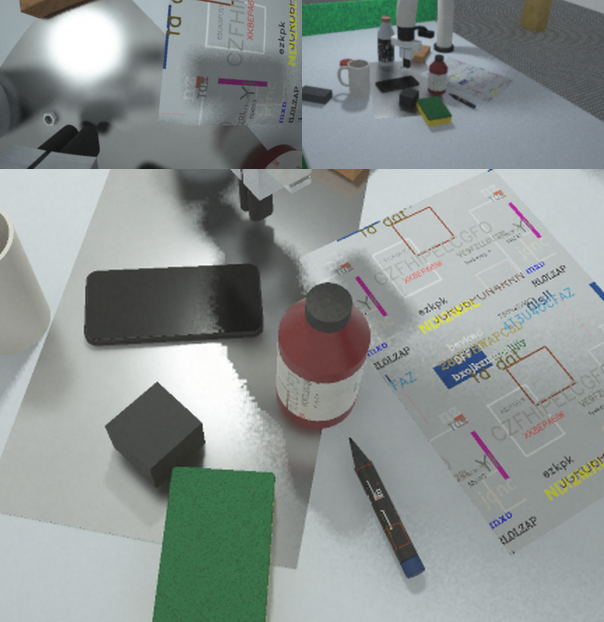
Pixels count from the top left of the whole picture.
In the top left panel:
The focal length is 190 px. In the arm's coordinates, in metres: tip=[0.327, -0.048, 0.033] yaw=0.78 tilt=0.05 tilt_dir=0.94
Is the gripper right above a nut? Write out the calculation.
Nut: pixel (47, 120)
Where the gripper would land: (88, 130)
Gap right in the image ≈ -0.033 m
Gap up in the image ≈ 0.007 m
Image right, in the arm's axes = (cos(yaw), sin(yaw)) = (cos(0.78), sin(0.78)) = (0.711, 0.703)
Image up, in the arm's axes = (-sin(yaw), cos(yaw)) = (-0.703, 0.711)
Move = gap right × image right + gap up × image up = -0.033 × (0.711, 0.703) + 0.007 × (-0.703, 0.711) = (-0.028, -0.018) m
Target = tip + move = (0.327, -0.048) + (-0.028, -0.018) = (0.299, -0.066) m
Length of the move = √((-0.028)² + (-0.018)²) = 0.033 m
Lined up (within 0.02 m)? 0.033 ≥ 0.02, so no
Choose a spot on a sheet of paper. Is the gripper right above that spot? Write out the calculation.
Sheet of paper: pixel (261, 23)
Where the gripper would land: (88, 130)
Gap right in the image ≈ 0.132 m
Gap up in the image ≈ 0.081 m
Image right, in the arm's axes = (cos(yaw), sin(yaw)) = (cos(0.78), sin(0.78)) = (0.711, 0.703)
Image up, in the arm's axes = (-sin(yaw), cos(yaw)) = (-0.703, 0.711)
Move = gap right × image right + gap up × image up = 0.132 × (0.711, 0.703) + 0.081 × (-0.703, 0.711) = (0.037, 0.150) m
Target = tip + move = (0.327, -0.048) + (0.037, 0.150) = (0.364, 0.102) m
Length of the move = √(0.037² + 0.150²) = 0.154 m
Lined up (within 0.02 m)? 0.154 ≥ 0.02, so no
